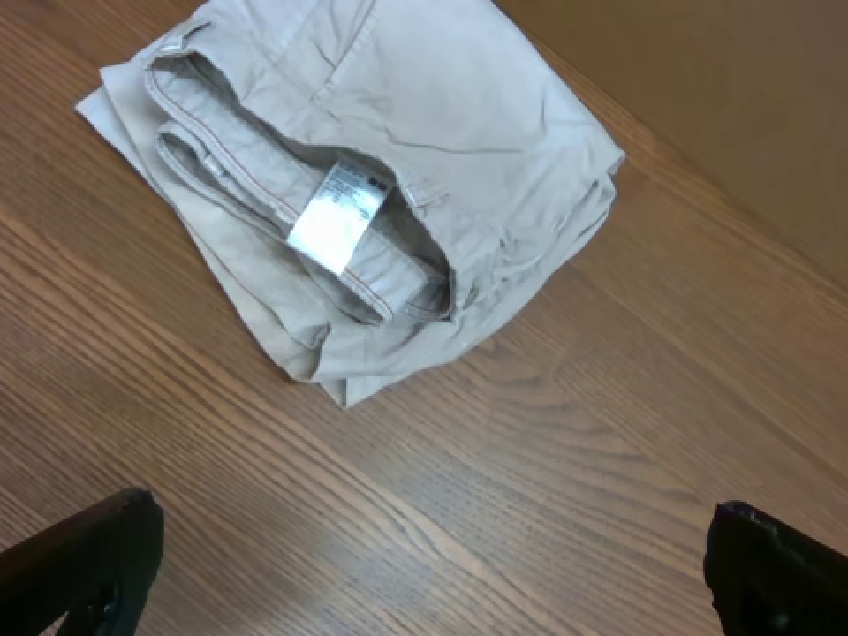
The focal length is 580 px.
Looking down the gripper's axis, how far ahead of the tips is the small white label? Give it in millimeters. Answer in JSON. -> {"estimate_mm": 253}
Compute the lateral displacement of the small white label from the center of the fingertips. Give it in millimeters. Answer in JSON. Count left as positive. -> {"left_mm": 61}
